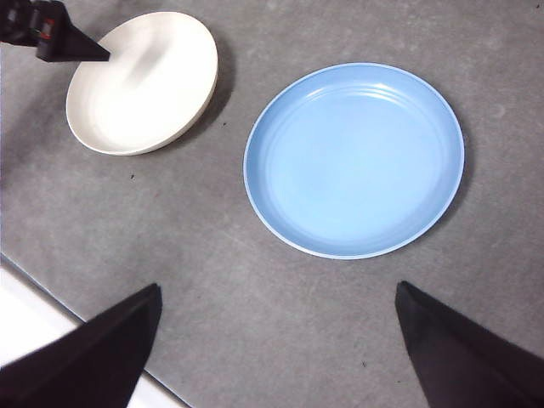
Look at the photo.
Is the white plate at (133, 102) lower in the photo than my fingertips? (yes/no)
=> No.
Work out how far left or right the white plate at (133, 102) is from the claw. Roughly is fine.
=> 18 cm to the left.
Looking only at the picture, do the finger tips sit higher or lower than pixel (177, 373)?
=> Higher.
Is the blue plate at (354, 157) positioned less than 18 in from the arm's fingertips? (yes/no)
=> Yes.
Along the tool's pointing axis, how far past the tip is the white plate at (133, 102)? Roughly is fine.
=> 38 cm.
